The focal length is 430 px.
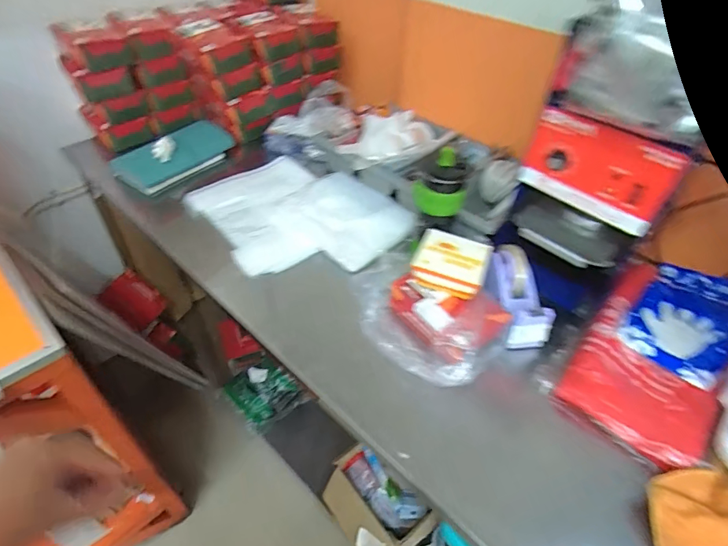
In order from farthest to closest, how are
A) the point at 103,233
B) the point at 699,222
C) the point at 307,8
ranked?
the point at 103,233 > the point at 307,8 > the point at 699,222

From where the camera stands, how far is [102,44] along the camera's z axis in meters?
1.019

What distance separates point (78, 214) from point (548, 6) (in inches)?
61.84

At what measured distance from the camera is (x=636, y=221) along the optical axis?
62.0 cm

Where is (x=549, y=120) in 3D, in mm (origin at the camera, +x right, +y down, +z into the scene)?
(276, -227, 636)

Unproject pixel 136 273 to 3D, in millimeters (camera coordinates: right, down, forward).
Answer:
(-793, 3, 1483)

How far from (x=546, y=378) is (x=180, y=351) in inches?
47.09

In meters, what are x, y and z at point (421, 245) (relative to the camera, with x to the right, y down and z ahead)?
(0.099, -0.047, 0.729)

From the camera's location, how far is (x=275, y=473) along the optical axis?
1.300 meters

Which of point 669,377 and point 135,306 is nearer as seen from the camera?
point 669,377

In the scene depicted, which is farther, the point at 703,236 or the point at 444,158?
the point at 703,236

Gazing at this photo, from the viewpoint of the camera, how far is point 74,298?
38.42 inches

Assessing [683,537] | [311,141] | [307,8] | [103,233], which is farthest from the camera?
[103,233]

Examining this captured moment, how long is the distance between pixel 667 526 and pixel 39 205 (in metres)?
1.533

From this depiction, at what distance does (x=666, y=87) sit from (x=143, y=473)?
4.521 feet

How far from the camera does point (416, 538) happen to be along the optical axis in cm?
105.9

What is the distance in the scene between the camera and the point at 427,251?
70.9cm

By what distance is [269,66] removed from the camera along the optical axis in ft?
3.754

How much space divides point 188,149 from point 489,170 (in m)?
0.748

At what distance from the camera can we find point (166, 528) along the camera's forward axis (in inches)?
47.87

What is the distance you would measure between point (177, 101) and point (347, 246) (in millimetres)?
719

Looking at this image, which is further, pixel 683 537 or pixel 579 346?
pixel 579 346

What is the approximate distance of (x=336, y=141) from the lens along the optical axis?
103.7 centimetres
